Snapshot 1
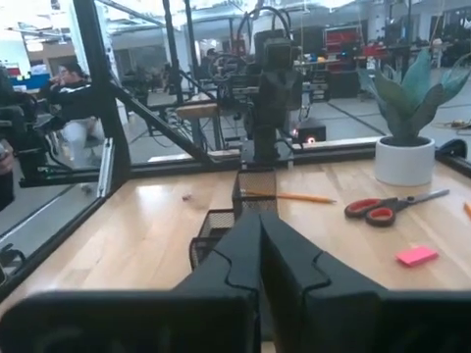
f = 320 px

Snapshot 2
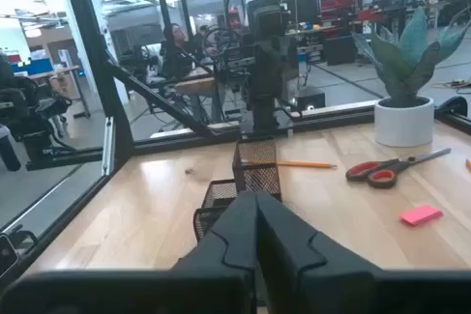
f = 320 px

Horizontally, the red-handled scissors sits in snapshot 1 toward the right.
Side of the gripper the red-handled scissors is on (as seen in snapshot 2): right
